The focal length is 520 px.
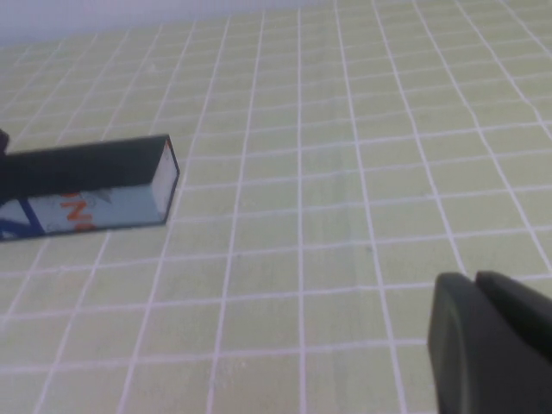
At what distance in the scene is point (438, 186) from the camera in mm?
393

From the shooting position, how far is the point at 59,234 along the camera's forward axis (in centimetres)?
41.1

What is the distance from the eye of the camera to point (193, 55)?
0.68 meters

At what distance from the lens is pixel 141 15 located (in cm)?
76.7

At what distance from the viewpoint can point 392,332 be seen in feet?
0.97

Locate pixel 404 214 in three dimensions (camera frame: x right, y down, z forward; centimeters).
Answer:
(9.3, -0.3, 37.4)

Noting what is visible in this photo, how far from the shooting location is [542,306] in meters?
0.10

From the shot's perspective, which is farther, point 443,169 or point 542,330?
point 443,169

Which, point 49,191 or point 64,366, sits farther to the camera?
point 49,191

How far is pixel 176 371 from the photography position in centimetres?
29.9

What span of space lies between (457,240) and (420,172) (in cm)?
8.2

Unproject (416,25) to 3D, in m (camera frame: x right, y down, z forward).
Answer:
(0.172, -0.234, 0.639)

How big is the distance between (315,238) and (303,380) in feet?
0.38

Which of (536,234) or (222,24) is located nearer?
(536,234)

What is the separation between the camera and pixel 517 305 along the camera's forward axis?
0.10 m

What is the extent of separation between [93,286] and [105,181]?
7.9 cm

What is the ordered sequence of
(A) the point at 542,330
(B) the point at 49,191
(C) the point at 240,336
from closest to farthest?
(A) the point at 542,330 < (C) the point at 240,336 < (B) the point at 49,191

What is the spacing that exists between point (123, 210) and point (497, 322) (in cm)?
34.2

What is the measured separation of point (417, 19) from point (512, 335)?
2.095 ft

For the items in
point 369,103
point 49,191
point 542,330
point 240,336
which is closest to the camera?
point 542,330

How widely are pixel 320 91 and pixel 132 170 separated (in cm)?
23.5

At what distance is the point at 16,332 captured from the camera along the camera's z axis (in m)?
0.34

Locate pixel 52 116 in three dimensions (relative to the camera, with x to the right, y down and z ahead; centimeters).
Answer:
(-25.2, -11.6, 59.9)
